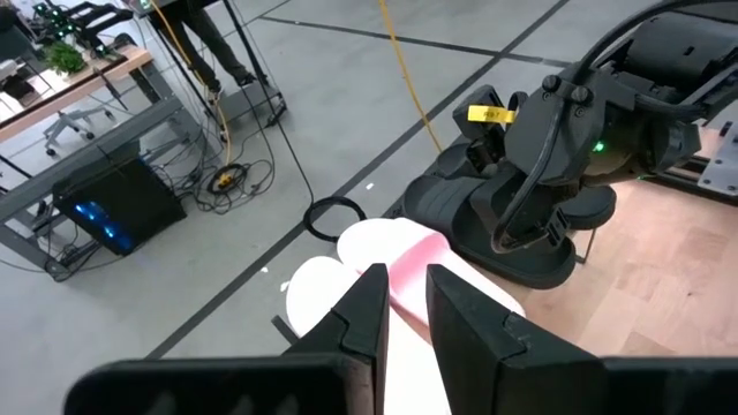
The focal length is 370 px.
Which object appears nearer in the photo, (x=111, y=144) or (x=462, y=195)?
(x=462, y=195)

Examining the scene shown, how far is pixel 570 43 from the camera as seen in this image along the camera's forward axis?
2.580 metres

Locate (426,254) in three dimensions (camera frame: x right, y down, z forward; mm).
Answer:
(62, 49, 427)

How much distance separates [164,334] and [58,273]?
1041 millimetres

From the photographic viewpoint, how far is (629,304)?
52.7 cm

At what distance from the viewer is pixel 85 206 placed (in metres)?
1.961

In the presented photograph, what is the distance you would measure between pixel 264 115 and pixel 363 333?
122.71 inches

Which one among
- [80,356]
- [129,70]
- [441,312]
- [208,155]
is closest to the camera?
[441,312]

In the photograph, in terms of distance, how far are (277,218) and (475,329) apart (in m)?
2.114

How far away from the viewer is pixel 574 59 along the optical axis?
243.7 cm

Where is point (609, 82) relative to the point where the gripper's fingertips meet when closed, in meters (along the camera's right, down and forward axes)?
(0.136, -0.098, 0.117)

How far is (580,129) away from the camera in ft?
0.756

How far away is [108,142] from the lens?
2.056 m

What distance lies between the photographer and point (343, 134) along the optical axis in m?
2.520

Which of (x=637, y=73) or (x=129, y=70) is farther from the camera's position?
(x=129, y=70)

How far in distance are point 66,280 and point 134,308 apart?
655 millimetres

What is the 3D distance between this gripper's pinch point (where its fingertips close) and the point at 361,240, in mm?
351

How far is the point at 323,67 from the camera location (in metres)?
3.329

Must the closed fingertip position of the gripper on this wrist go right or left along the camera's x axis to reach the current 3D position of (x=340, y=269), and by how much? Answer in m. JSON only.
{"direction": "left", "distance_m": 0.047}

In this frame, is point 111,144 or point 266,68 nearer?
point 111,144

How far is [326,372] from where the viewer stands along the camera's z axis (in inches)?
1.41

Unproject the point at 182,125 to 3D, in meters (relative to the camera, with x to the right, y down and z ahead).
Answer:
(-1.241, -0.568, 2.434)

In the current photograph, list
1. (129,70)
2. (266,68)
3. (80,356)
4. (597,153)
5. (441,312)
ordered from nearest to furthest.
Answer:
(441,312) < (597,153) < (80,356) < (129,70) < (266,68)

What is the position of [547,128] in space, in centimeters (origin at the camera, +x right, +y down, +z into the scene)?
(11.7, -5.6, 24.9)

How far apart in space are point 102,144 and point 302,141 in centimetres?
115.5

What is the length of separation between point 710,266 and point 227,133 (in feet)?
9.492

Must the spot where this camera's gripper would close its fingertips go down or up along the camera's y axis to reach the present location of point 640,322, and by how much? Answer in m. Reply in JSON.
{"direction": "down", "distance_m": 0.133}
